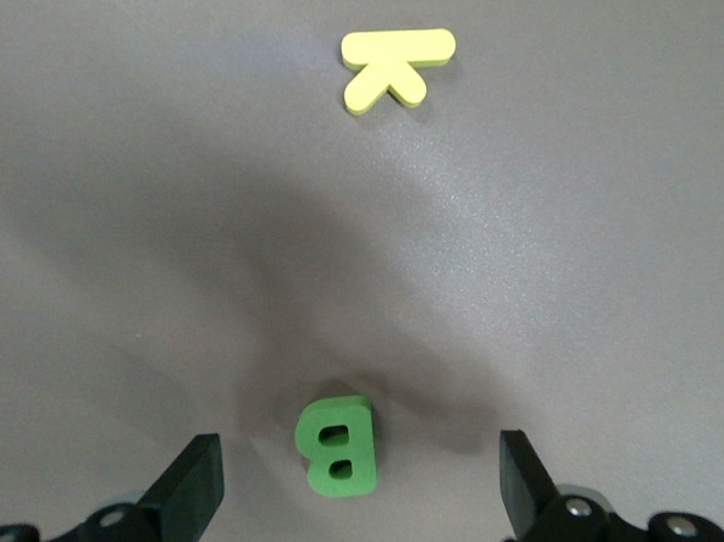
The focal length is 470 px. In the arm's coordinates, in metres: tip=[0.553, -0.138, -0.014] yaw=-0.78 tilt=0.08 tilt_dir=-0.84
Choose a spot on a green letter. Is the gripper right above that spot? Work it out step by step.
Green letter: pixel (335, 435)
Where the gripper would land: (362, 441)
Offset right in the picture ~ -0.008 m
Offset up in the picture ~ 0.007 m
Picture right, in the arm's axes = (cos(yaw), sin(yaw)) = (cos(-0.78), sin(-0.78)) = (0.711, -0.703)
Picture up, in the arm's axes = (-sin(yaw), cos(yaw)) = (0.703, 0.711)
Move = offset right * picture right + offset up * picture up = -0.008 * (0.711, -0.703) + 0.007 * (0.703, 0.711) = (-0.001, 0.011) m
New position = tip + move = (0.553, -0.138) + (-0.001, 0.011) = (0.552, -0.127) m
Distance to move = sqrt((-0.001)**2 + 0.011**2) = 0.011 m
Lined up (within 0.02 m)? 0.011 < 0.02, so yes
